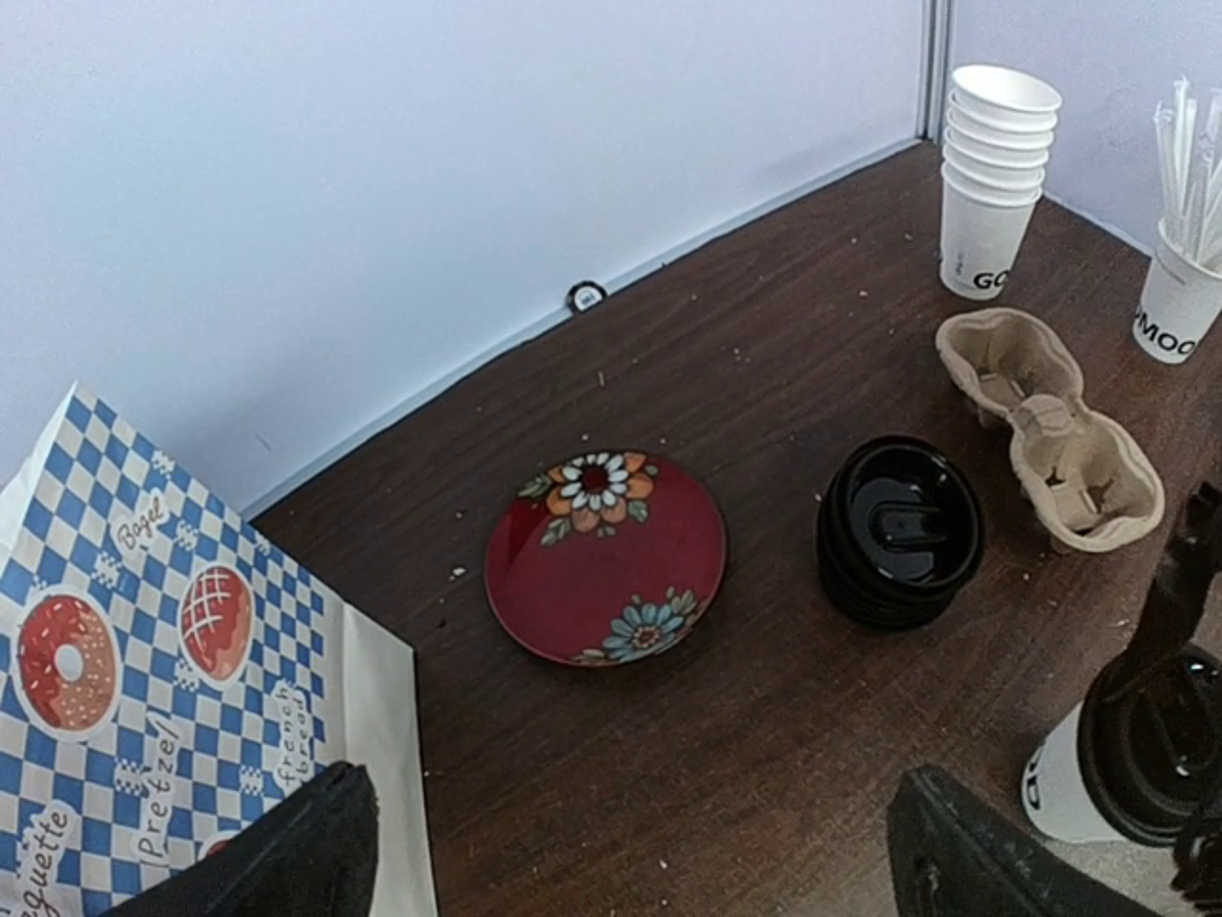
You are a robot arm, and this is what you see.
In reality, the red floral plate seen at [604, 564] is 6.1 inches wide.
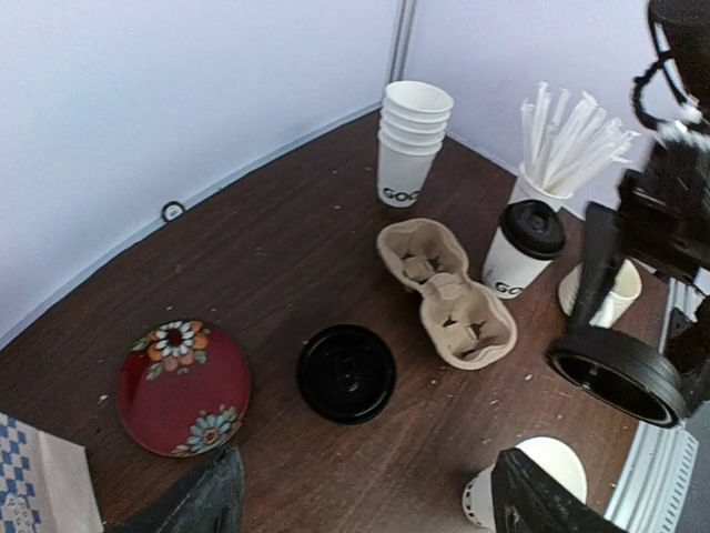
In reality, the lid seen at [346, 363] is 3.4 inches wide.
